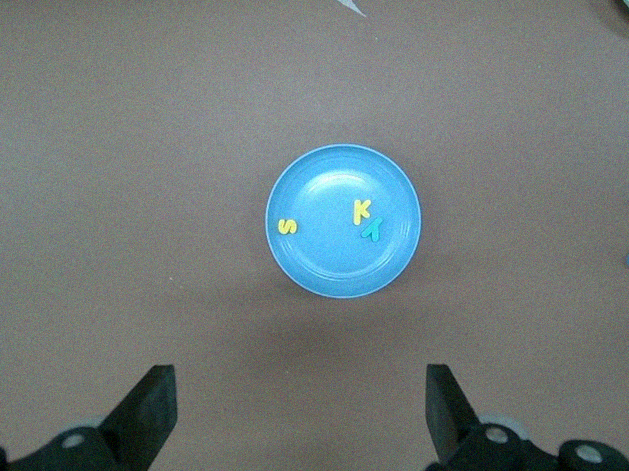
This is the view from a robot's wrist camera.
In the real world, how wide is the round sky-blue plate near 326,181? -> Width-wise, the round sky-blue plate near 326,181 comes in at 199 mm.
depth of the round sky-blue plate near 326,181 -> The round sky-blue plate near 326,181 has a depth from the camera of 552 mm.
